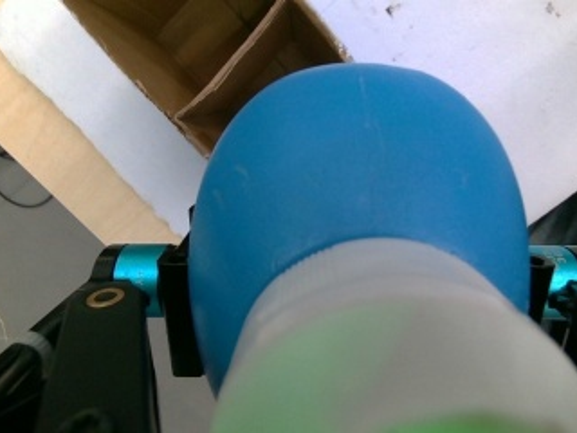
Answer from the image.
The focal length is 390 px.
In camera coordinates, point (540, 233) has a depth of 0.541 meters.
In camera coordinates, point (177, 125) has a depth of 0.226 meters.
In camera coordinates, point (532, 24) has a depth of 0.349 meters.
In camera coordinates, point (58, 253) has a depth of 1.219 meters.
